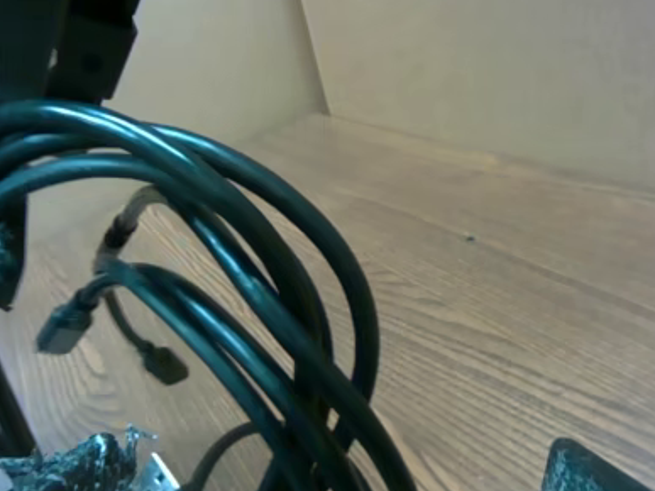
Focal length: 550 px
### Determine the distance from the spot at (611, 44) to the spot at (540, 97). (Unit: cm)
10.6 cm

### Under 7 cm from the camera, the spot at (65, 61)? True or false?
false

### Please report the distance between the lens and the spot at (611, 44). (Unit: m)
0.531 m

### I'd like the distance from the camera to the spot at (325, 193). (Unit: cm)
77.6 cm

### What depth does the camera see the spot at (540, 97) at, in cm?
62.9 cm

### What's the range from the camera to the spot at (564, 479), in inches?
3.3 in

